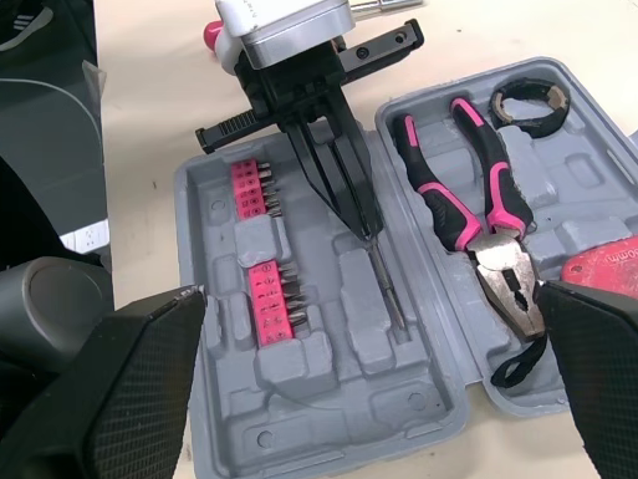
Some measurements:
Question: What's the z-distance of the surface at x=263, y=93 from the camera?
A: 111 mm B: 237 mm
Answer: B: 237 mm

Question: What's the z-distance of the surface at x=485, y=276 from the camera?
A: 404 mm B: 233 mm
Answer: B: 233 mm

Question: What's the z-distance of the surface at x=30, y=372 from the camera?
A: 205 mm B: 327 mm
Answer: B: 327 mm

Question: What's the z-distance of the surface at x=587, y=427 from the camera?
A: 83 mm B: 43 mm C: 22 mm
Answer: A: 83 mm

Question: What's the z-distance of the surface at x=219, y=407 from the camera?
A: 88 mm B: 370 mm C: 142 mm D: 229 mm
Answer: D: 229 mm

